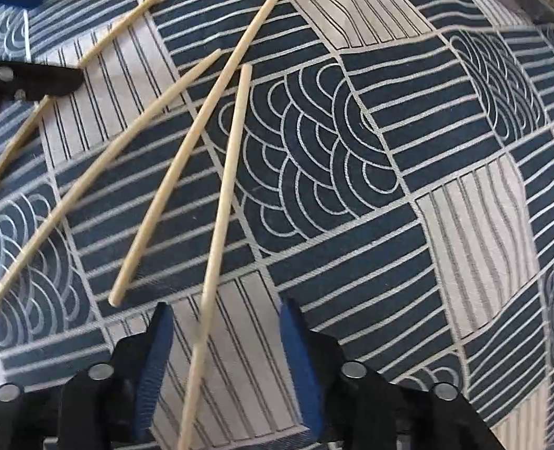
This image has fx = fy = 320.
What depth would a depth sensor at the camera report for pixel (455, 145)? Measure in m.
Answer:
roughly 0.149 m
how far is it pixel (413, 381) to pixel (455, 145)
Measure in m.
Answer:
roughly 0.120 m
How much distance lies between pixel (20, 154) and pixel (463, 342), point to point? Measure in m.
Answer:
roughly 0.255 m
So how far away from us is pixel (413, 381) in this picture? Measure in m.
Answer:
roughly 0.138 m
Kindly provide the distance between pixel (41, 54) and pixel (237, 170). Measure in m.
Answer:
roughly 0.142 m
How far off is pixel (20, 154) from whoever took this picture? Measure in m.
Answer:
roughly 0.128 m
